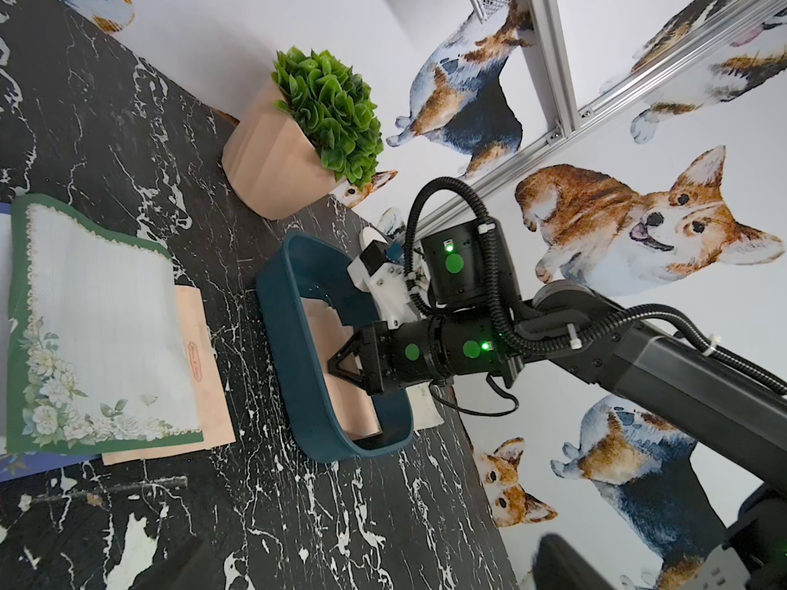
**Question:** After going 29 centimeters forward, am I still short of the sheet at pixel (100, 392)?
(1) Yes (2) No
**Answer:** 2

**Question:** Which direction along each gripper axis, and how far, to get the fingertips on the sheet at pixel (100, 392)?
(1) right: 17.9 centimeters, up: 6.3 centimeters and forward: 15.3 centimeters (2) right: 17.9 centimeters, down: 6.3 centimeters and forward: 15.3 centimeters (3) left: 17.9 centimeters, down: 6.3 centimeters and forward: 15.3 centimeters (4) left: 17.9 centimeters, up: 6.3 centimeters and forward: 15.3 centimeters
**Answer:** 3

